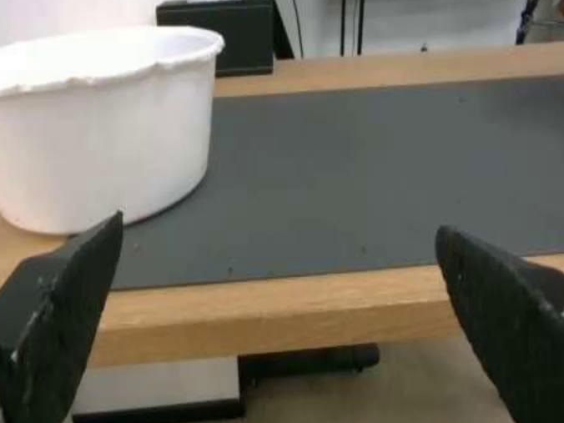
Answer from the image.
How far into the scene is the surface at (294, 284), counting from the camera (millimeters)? 263 millimeters
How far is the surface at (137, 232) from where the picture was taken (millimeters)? 304 millimeters
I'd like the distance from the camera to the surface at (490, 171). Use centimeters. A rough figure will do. 39 centimeters
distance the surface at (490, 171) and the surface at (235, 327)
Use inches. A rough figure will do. 11 inches
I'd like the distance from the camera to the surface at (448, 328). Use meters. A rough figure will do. 0.26 meters
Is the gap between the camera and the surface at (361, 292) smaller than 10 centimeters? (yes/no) No
